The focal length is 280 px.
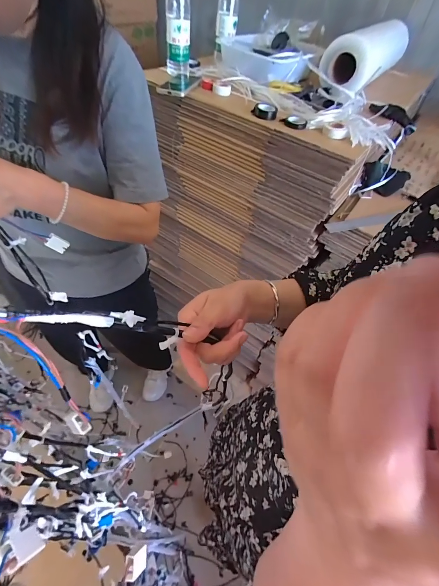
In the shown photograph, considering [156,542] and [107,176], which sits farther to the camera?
[156,542]

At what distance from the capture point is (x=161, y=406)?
1352mm

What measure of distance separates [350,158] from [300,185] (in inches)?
4.87

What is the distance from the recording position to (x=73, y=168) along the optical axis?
46.7cm

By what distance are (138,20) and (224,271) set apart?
157.3 cm

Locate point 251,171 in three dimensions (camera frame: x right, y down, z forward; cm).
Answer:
(8.5, -32.2, 74.1)

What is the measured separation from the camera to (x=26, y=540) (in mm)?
230

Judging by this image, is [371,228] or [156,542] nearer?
[371,228]

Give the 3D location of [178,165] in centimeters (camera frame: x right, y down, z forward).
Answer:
(-13.0, -40.1, 88.0)

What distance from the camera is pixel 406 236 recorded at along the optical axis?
25.2cm

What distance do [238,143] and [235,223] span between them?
0.776 ft

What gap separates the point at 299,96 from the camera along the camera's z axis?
0.73 meters

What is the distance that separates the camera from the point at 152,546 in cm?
79.2

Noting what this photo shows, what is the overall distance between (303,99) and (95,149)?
573 millimetres

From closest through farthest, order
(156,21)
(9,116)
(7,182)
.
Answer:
1. (7,182)
2. (9,116)
3. (156,21)

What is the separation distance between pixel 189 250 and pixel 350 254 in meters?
0.59

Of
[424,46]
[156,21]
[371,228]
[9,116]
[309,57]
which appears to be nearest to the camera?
[9,116]

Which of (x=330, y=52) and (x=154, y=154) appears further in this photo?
(x=330, y=52)

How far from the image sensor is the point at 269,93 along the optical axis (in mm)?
744

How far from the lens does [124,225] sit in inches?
19.92

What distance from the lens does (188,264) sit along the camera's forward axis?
1151 mm

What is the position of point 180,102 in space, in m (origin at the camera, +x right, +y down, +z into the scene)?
(-0.105, -0.506, 0.741)

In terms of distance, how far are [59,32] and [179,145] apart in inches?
18.79
